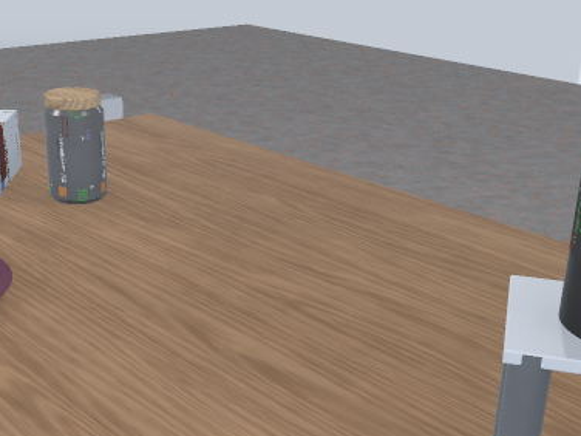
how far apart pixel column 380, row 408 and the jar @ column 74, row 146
53.6 centimeters
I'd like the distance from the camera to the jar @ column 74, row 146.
101.9 centimeters
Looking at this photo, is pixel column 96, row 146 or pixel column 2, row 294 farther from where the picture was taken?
pixel column 96, row 146
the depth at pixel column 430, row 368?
70.4 centimeters
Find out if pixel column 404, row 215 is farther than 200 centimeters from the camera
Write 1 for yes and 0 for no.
0
